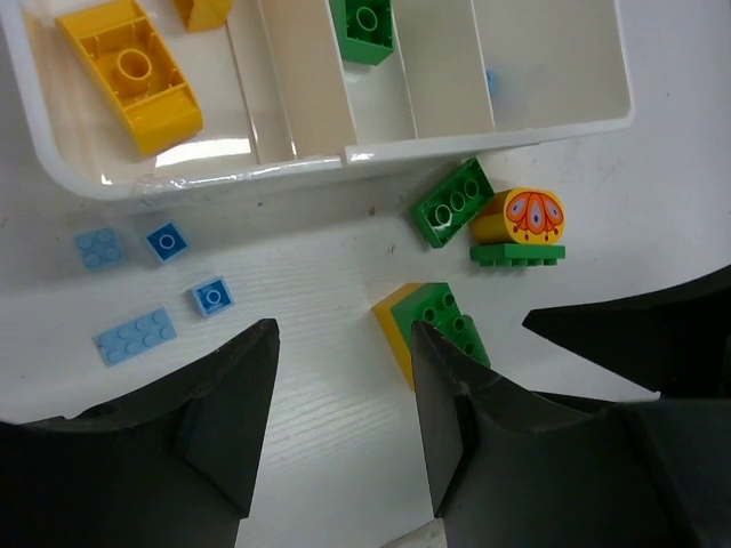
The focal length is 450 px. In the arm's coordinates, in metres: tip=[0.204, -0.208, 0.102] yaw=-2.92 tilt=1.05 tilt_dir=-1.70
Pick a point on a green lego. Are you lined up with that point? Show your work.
Green lego: at (455, 202)
Going straight down, the gripper lands at: (260, 322)
Offset right in the picture ≈ 0.130 m
Offset up in the picture ≈ 0.077 m
Picture right, in the arm's axes = (cos(yaw), sin(yaw)) = (cos(-2.92), sin(-2.92)) = (-0.976, -0.220)
Picture up, in the arm's axes = (-sin(yaw), cos(yaw)) = (0.220, -0.976)
Move = offset right * picture right + offset up * picture up = 0.130 * (-0.976, -0.220) + 0.077 * (0.220, -0.976) = (-0.110, -0.104) m
Goal = tip + move = (0.204, -0.208) + (-0.110, -0.104) = (0.094, -0.312) m
Length of the move = sqrt((-0.110)^2 + (-0.104)^2) = 0.151 m
Lined up (within 0.02 m)? 0.151 >= 0.02, so no
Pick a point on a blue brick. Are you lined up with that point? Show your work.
Blue brick: at (130, 339)
Going straight down, the gripper lands at: (260, 322)
Offset right in the picture ≈ -0.062 m
Offset up in the picture ≈ -0.007 m
Picture right, in the arm's axes = (cos(yaw), sin(yaw)) = (cos(-2.92), sin(-2.92)) = (-0.976, -0.220)
Picture up, in the arm's axes = (-sin(yaw), cos(yaw)) = (0.220, -0.976)
Move = offset right * picture right + offset up * picture up = -0.062 * (-0.976, -0.220) + (-0.007) * (0.220, -0.976) = (0.059, 0.020) m
Goal = tip + move = (0.204, -0.208) + (0.059, 0.020) = (0.263, -0.188) m
Length of the move = sqrt(0.059^2 + 0.020^2) = 0.062 m
Lined up (within 0.02 m)? 0.062 >= 0.02, so no
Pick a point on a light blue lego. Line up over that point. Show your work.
Light blue lego: at (211, 296)
Going straight down, the gripper lands at: (260, 322)
Offset right in the picture ≈ -0.027 m
Offset up in the picture ≈ 0.013 m
Picture right, in the arm's axes = (cos(yaw), sin(yaw)) = (cos(-2.92), sin(-2.92)) = (-0.976, -0.220)
Picture up, in the arm's axes = (-sin(yaw), cos(yaw)) = (0.220, -0.976)
Move = offset right * picture right + offset up * picture up = -0.027 * (-0.976, -0.220) + 0.013 * (0.220, -0.976) = (0.029, -0.007) m
Goal = tip + move = (0.204, -0.208) + (0.029, -0.007) = (0.233, -0.215) m
Length of the move = sqrt(0.029^2 + (-0.007)^2) = 0.030 m
Lined up before moving (within 0.02 m)? 0.030 >= 0.02, so no
